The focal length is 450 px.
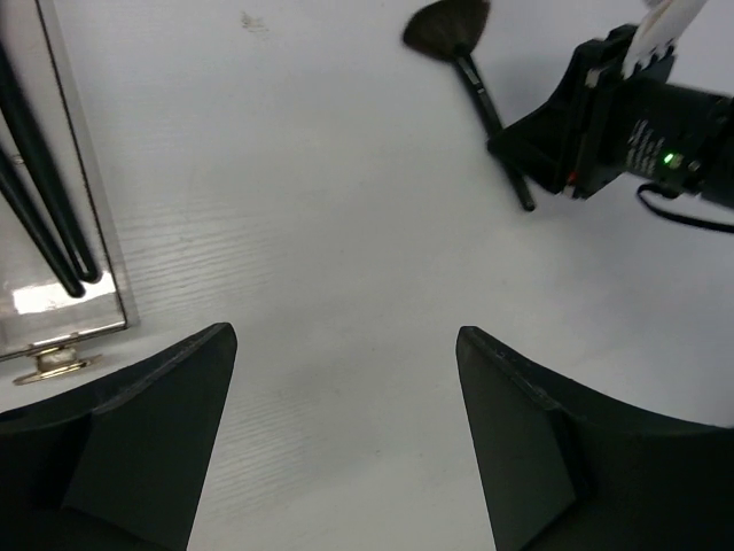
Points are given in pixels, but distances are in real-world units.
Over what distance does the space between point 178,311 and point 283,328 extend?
0.222 ft

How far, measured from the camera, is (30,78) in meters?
0.259

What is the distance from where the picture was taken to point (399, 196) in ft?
1.118

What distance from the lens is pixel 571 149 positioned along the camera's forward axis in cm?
29.4

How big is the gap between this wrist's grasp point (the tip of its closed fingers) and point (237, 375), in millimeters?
165

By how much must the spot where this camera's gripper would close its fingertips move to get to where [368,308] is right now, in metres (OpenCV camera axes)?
(0.010, 0.002, 0.176)

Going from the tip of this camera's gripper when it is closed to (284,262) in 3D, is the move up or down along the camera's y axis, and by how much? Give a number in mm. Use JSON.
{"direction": "up", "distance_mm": 31}

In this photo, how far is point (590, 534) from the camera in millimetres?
69

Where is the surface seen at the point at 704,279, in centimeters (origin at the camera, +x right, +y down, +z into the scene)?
(35.8, -0.3, 46.3)

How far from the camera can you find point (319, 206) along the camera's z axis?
31.8cm

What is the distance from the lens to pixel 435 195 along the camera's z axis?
0.353 metres

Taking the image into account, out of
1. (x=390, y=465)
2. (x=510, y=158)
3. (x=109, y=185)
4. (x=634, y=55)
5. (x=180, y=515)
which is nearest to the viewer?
(x=180, y=515)

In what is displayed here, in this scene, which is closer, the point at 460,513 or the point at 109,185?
the point at 109,185

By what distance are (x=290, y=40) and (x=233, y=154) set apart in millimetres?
96

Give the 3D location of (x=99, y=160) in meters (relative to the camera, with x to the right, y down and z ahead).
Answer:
(-0.160, -0.074, 0.269)

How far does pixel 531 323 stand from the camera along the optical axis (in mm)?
377

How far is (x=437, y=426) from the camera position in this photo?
339mm

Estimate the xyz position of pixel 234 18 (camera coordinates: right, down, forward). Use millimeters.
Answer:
(-88, -181, 304)

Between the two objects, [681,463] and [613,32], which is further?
[613,32]

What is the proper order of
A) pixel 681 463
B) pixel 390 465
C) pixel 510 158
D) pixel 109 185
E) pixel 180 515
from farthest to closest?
pixel 510 158 → pixel 390 465 → pixel 109 185 → pixel 180 515 → pixel 681 463

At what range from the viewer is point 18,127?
0.815ft

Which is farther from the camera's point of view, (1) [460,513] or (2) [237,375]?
(1) [460,513]

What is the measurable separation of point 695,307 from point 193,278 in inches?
18.95

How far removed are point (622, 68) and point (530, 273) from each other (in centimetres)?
17.3

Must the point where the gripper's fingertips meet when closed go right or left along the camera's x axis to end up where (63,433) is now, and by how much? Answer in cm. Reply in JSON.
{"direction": "left", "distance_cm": 3.9}

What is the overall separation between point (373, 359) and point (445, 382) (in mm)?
63

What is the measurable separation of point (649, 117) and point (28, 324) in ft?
1.227
